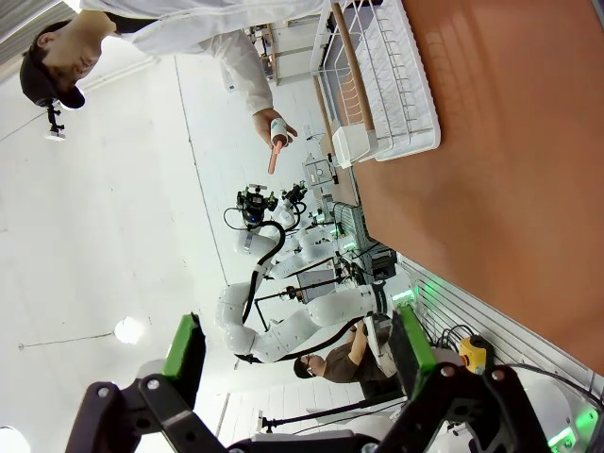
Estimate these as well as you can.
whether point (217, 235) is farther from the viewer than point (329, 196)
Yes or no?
yes
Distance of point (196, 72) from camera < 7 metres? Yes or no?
yes
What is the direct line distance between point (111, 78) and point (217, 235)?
around 2.27 metres
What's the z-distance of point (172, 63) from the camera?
around 3.35 metres
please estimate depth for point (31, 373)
around 2.80 metres
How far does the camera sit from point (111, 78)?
around 3.23 metres
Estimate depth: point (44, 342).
around 3.18 metres
